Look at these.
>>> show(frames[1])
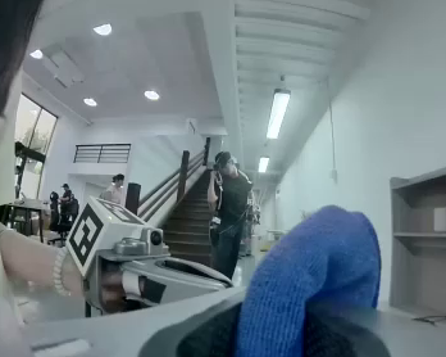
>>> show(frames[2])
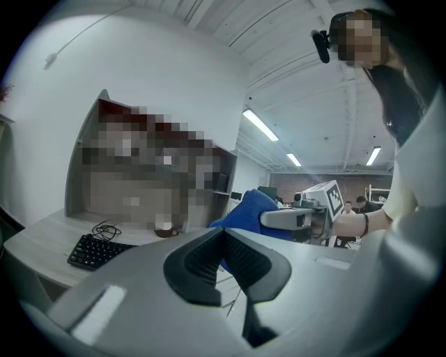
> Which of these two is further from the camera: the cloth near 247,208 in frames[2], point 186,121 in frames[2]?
My answer is point 186,121 in frames[2].
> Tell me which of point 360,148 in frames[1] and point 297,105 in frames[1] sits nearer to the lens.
Point 360,148 in frames[1], it seems.
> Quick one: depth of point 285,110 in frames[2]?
Its depth is about 1.88 m.
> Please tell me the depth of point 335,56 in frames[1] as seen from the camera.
Looks like 1.72 m.
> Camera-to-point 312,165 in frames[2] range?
The depth is 3.77 m.
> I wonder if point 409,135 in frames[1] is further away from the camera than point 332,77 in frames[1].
No.
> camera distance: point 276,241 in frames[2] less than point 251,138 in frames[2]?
Yes.
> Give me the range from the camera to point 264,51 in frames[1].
I'd say 1.93 m.
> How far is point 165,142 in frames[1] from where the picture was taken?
4.20 m or so.
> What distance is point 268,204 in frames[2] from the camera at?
Estimated at 0.18 m.
